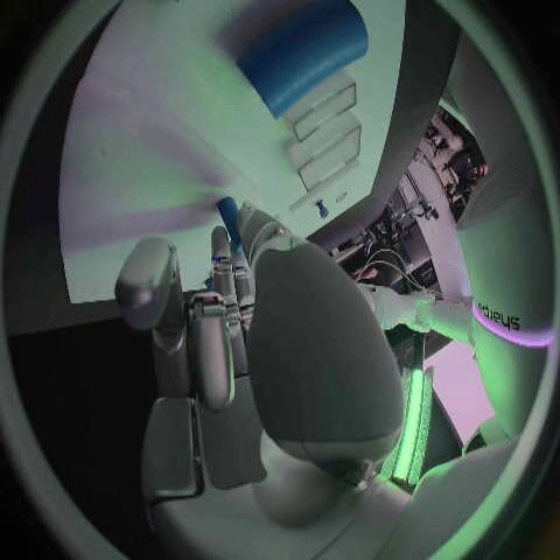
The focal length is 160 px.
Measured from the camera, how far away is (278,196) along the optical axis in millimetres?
172

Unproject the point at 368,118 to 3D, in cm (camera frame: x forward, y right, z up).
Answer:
(11.3, 9.5, 13.3)

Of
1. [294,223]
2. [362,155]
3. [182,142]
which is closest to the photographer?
[182,142]

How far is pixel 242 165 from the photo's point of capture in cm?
11.1

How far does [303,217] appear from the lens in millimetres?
246

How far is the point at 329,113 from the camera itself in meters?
0.09

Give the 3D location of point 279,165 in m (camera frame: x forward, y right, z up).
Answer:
(0.130, 0.003, 0.084)

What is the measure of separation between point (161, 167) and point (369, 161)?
253 millimetres

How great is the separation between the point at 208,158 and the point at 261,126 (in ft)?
0.14

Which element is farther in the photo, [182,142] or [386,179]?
[386,179]

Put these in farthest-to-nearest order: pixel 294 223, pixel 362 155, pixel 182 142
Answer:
pixel 294 223 > pixel 362 155 > pixel 182 142

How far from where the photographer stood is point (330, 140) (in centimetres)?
10.8

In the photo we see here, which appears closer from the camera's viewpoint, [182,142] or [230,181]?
[182,142]

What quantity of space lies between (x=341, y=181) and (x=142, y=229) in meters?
0.24

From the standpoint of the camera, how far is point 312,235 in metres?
0.36

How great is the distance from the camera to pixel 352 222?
447mm

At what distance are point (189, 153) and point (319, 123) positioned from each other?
0.09 m

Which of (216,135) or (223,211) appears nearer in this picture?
(216,135)

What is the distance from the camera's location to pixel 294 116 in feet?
0.29

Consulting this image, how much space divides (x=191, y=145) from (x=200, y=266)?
16.2 centimetres

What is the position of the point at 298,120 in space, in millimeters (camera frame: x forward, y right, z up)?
(87, 15, 88)

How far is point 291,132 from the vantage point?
10.4 centimetres

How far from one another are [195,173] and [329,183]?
6.41 inches
